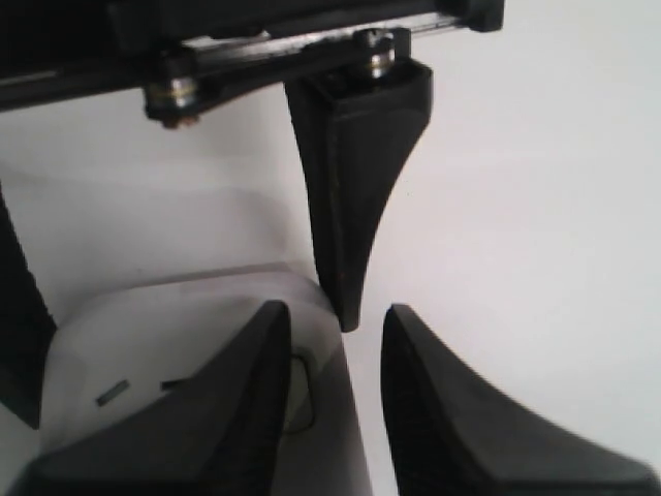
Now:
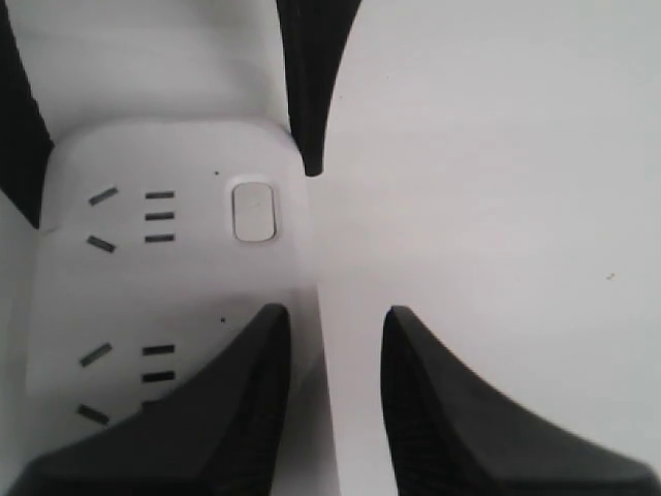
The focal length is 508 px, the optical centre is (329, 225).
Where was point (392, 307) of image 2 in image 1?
on the gripper
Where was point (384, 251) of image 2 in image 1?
hidden
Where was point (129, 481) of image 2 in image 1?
on the gripper
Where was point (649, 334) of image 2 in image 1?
out of view
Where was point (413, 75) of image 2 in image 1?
[457, 156]
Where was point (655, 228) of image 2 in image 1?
out of view
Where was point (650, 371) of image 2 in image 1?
out of view
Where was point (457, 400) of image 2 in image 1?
on the gripper
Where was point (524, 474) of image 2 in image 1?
on the gripper
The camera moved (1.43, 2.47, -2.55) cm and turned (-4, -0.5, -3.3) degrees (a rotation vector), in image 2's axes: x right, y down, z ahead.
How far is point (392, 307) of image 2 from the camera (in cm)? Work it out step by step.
In image 1: it moves with the camera, so can't triangulate
Depth by eye ~ 11.8 cm
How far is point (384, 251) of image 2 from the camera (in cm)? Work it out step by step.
In image 1: hidden, so can't triangulate
Depth by eye ~ 17.2 cm
